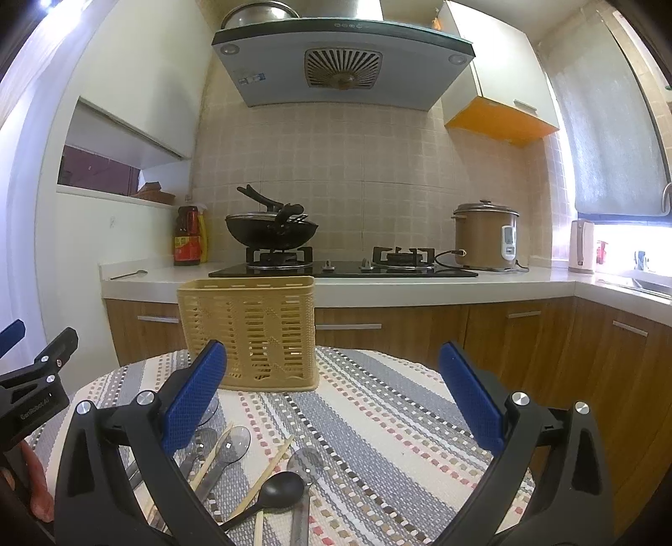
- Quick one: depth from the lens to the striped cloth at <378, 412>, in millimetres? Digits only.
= 272
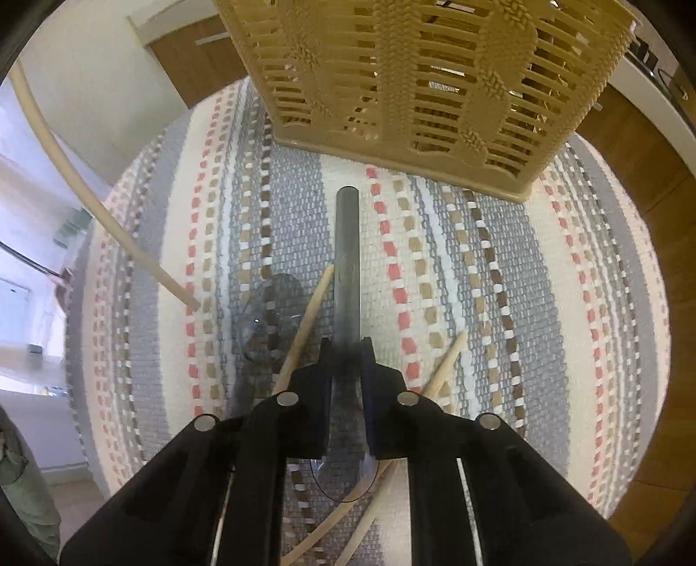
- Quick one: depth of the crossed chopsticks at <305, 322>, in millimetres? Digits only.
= 136
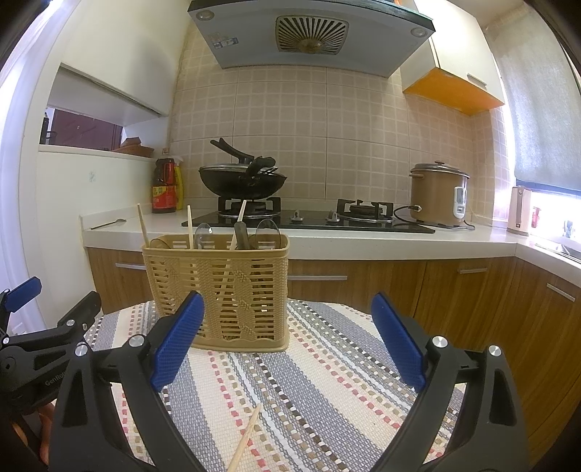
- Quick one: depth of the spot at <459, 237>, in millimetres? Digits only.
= 513
